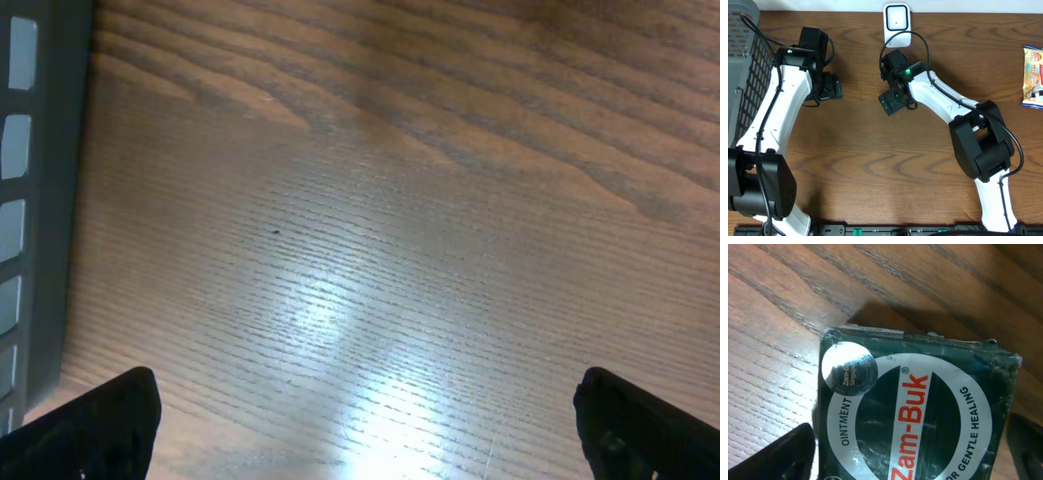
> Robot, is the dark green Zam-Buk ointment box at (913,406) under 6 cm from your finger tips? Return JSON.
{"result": true}
